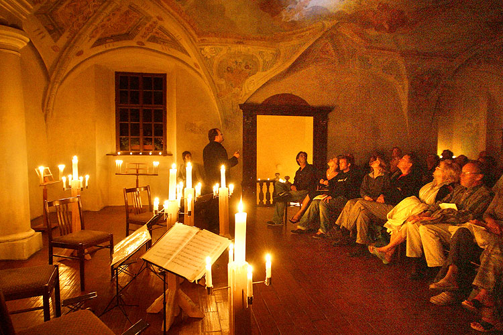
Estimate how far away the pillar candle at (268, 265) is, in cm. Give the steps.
Edge pixels: (268, 253), (268, 280)
Real size ≈ 14.8 cm
Size in pixels = 280 - 253 = 27 px
Focal length ≈ 350 px
Depth = focal length * real size / size in pixels = 350 * 14.8 / 27 = 191.9 cm
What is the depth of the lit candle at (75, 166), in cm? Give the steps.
Edge pixels: (75, 155), (75, 180)
Real size ≈ 34.8 cm
Size in pixels = 180 - 155 = 25 px
Depth = focal length * real size / size in pixels = 350 * 34.8 / 25 = 487.2 cm
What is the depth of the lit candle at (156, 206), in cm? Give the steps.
Edge pixels: (156, 197), (154, 213)
Real size ≈ 15.7 cm
Size in pixels = sqrt((156 - 154)^2 + (213 - 197)^2) = 16 px
Depth = focal length * real size / size in pixels = 350 * 15.7 / 16 = 343.4 cm
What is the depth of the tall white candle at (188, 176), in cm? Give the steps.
Edge pixels: (188, 161), (188, 188)
Real size ≈ 23.1 cm
Size in pixels = 188 - 161 = 27 px
Depth = focal length * real size / size in pixels = 350 * 23.1 / 27 = 299.4 cm
